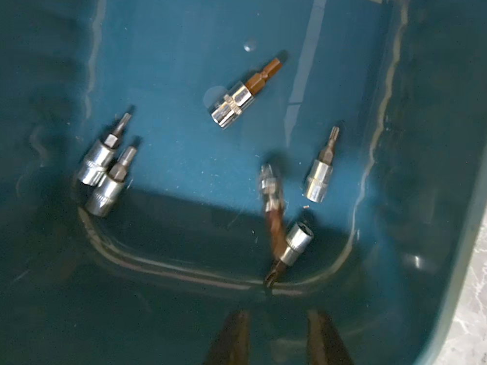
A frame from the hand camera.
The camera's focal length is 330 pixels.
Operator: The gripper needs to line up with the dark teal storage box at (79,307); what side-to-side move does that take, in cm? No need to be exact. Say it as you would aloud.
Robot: Eight centimetres left
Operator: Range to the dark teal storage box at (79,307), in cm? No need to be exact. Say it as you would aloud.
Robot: Thirteen centimetres
